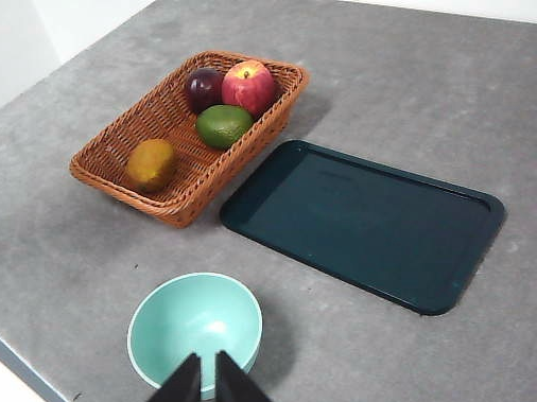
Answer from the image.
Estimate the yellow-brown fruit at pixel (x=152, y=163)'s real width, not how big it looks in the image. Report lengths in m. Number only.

0.060

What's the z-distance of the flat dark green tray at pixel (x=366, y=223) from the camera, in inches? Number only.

20.1

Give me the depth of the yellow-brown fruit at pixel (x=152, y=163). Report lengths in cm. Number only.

57.1

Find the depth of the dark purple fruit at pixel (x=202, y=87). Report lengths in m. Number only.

0.631

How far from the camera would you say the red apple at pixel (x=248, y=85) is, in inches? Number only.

23.6

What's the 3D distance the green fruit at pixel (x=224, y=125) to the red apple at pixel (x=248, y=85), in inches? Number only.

2.5

